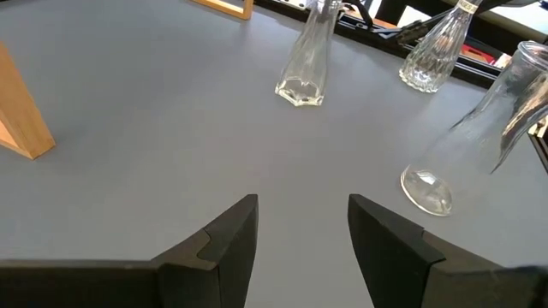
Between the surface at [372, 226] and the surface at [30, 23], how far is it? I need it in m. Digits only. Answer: 0.444
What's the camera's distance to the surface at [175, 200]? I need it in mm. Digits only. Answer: 209
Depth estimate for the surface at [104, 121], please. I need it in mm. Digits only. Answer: 248
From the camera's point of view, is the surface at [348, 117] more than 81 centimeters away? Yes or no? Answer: no
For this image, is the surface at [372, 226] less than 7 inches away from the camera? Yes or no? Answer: yes
